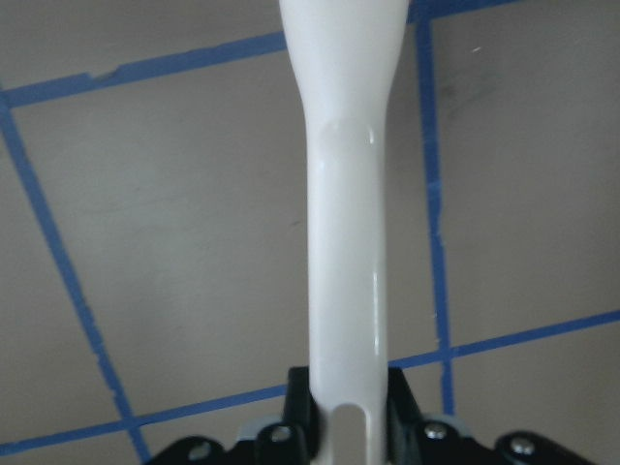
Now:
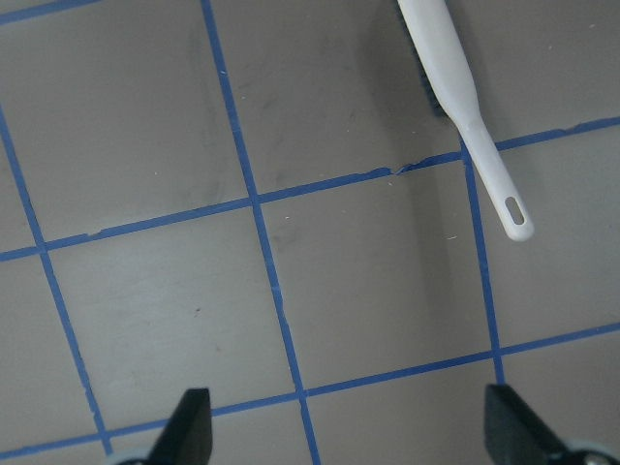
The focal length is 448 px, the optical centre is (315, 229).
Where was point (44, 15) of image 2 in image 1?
out of view
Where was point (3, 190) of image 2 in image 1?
out of view
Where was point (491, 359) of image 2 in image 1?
out of view
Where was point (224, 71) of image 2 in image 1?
out of view
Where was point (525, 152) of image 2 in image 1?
out of view
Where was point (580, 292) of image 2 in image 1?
out of view
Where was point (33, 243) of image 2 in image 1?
out of view
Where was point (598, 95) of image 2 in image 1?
out of view
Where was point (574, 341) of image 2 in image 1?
out of view
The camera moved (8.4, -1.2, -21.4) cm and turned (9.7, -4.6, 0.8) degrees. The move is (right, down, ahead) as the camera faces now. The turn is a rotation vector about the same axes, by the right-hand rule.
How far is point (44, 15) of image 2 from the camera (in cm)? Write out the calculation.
Same point in image 1: out of view, so can't triangulate
Depth ≈ 45.6 cm
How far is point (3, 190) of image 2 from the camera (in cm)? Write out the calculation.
Same point in image 1: out of view, so can't triangulate
Depth ≈ 48.7 cm
